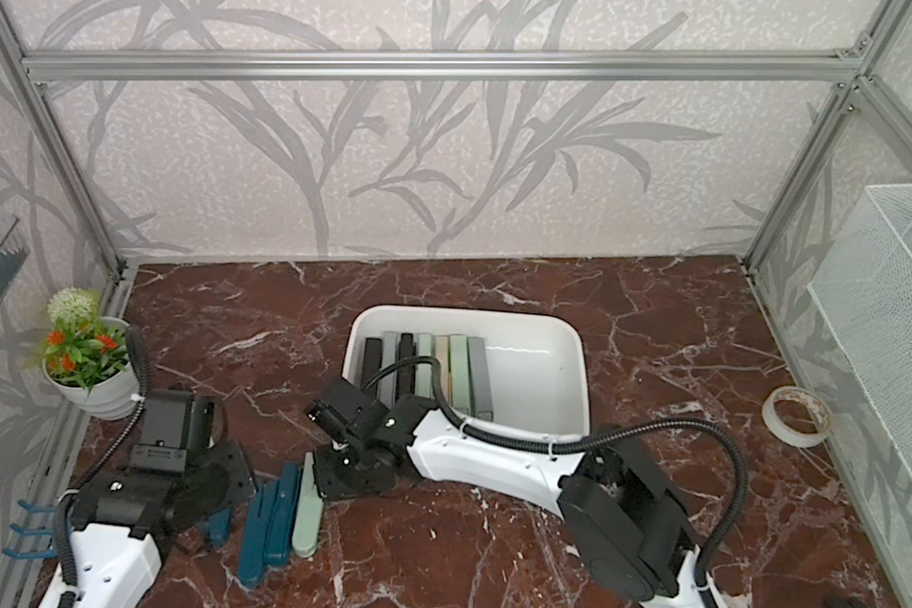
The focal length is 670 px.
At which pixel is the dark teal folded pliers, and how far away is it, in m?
(266, 506), 0.912 m
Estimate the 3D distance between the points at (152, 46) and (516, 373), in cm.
71.5
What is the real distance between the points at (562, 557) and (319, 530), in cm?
32.4
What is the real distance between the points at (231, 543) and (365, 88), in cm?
68.0
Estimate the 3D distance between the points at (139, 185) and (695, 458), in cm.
98.6
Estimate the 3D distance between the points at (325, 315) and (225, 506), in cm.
48.4
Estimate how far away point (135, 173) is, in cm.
112.0
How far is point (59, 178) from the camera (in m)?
1.08
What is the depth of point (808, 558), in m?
0.89
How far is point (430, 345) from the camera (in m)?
1.07
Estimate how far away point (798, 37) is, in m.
0.95
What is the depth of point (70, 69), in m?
0.95
